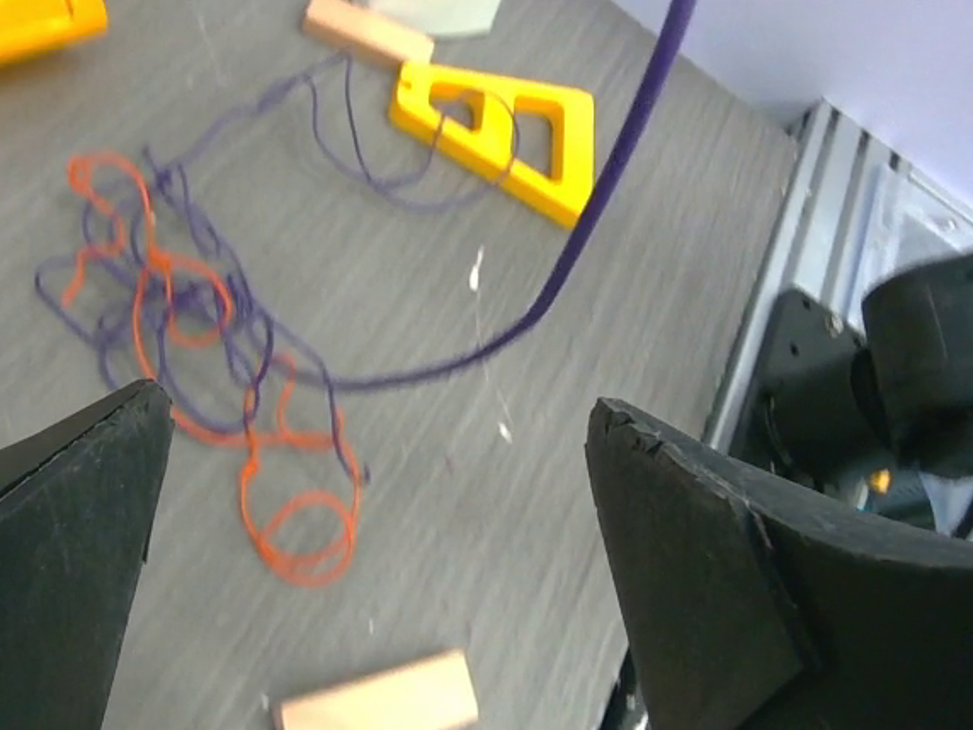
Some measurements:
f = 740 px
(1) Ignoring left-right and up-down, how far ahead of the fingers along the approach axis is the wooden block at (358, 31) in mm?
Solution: 317 mm
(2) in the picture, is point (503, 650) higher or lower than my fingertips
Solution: lower
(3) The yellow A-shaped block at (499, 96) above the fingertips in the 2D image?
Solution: yes
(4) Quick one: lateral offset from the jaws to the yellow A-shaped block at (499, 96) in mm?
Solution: 68 mm right
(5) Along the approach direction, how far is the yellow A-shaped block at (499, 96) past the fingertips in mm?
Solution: 299 mm
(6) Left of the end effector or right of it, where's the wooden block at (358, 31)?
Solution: left
